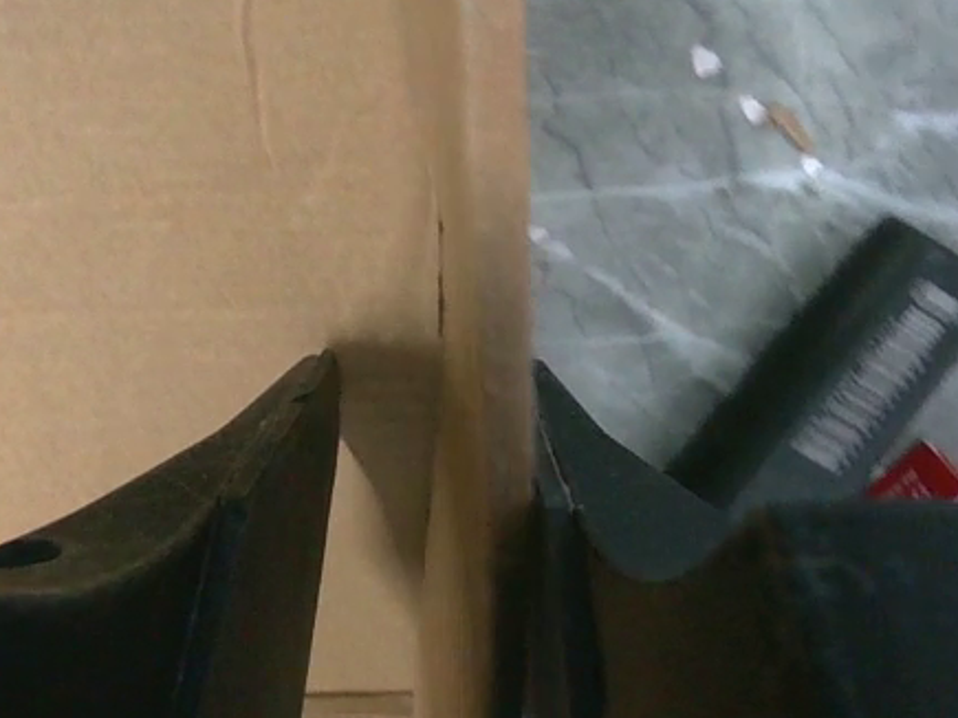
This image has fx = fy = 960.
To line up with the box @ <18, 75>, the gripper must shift left.
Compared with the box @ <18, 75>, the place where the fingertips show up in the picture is lower.
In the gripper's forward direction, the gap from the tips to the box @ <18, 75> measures 2.6 centimetres.
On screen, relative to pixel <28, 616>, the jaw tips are higher.
